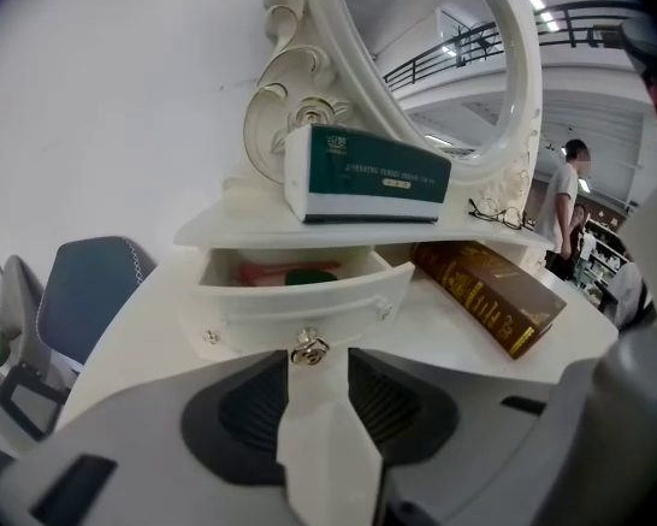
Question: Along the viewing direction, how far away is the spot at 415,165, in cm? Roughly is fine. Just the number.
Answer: 15

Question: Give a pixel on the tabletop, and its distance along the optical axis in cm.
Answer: 451,324, 19 centimeters

